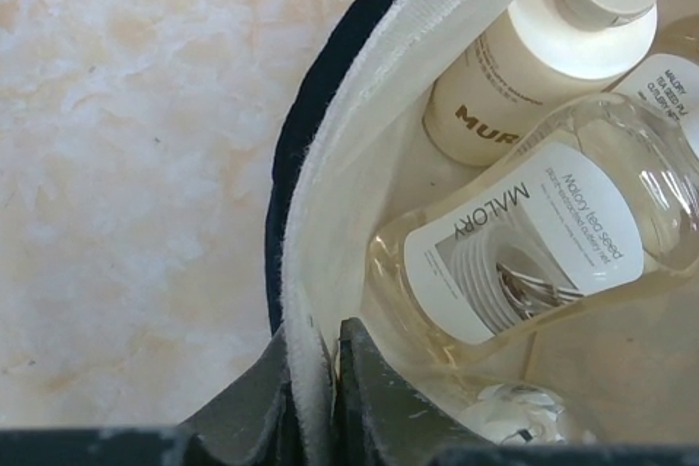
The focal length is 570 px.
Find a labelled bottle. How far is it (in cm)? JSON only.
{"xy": [599, 215], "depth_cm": 22.2}
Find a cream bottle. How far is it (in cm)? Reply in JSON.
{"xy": [580, 28], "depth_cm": 22.7}
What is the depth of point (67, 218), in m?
0.33
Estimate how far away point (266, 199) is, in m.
0.34
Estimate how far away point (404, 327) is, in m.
0.32
